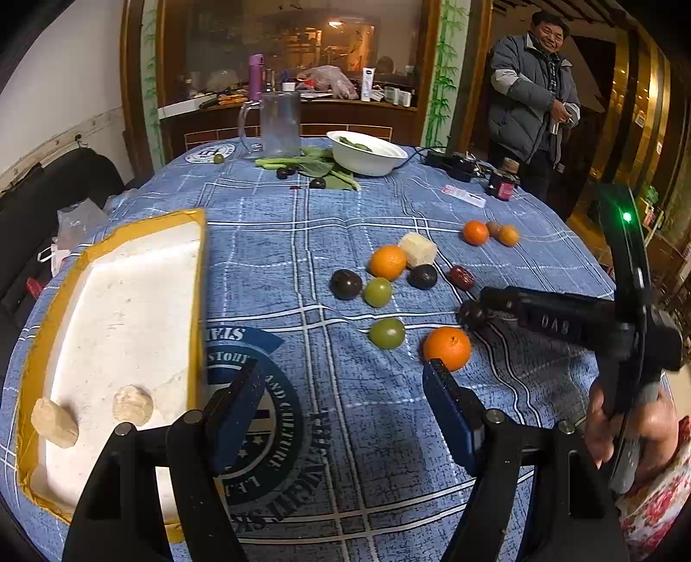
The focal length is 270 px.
Measured from the camera, the farther of the cluttered counter @ column 345, row 101 and the surface at column 396, row 258 is the cluttered counter @ column 345, row 101.
Judging by eye, the surface at column 413, row 76 is 91.0 centimeters from the camera.
Given the surface at column 280, row 126 and the surface at column 387, row 271, the farther one from the lens is the surface at column 280, row 126.
From the lens, the surface at column 271, row 496 is about 11.7 centimeters away.
Along the camera's viewing axis, the surface at column 229, row 452 is 6.6 centimeters out.
The range from the camera to the surface at column 313, row 357 is 19.0 centimeters.
From the surface at column 271, row 496 to the cluttered counter @ column 345, row 101 it is 120.1 centimeters.
